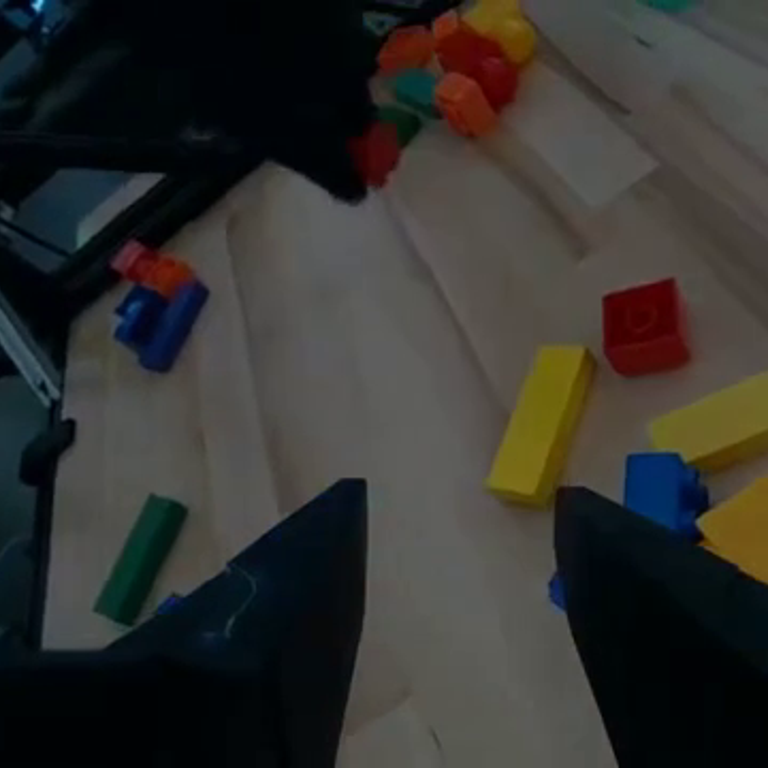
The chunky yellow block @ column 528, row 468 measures 2.7 centimetres across.
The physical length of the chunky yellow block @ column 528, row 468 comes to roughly 7.6 centimetres.
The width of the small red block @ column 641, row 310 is 3.3 centimetres.
